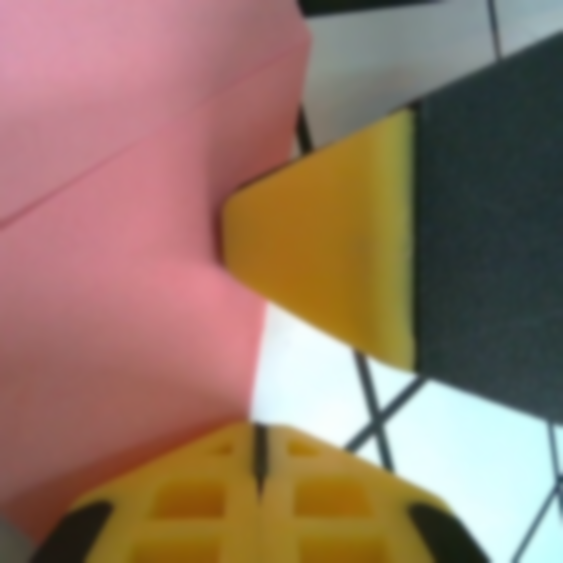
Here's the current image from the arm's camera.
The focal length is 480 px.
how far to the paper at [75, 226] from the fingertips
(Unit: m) 0.055 metres
